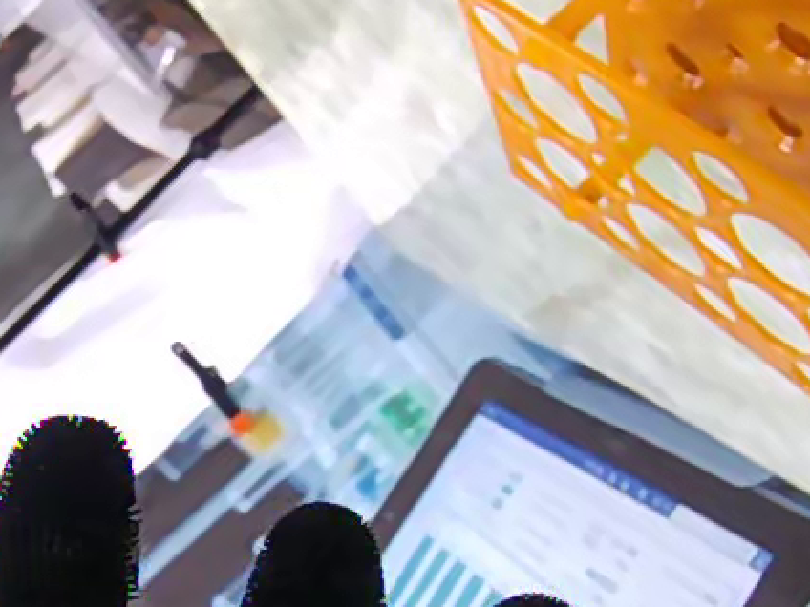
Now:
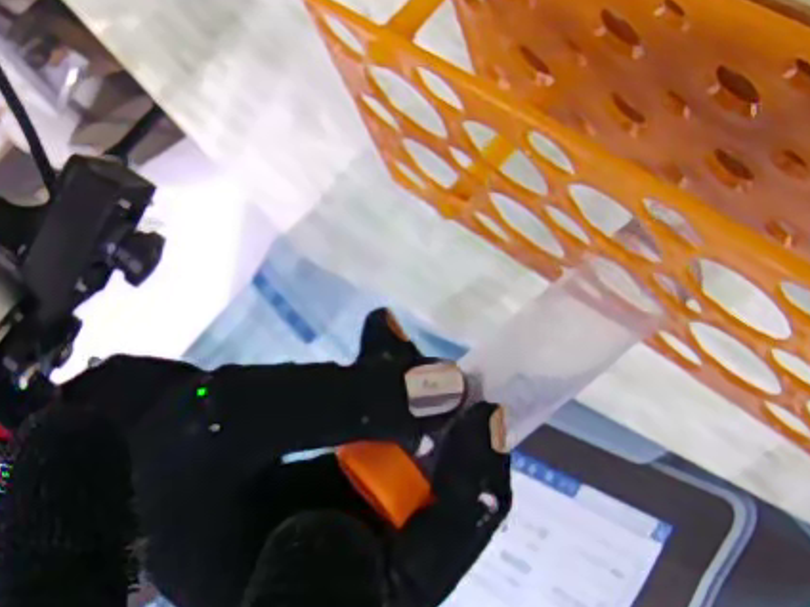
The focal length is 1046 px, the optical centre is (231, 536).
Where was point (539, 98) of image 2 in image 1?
[682, 100]
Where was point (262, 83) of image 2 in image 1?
[372, 70]
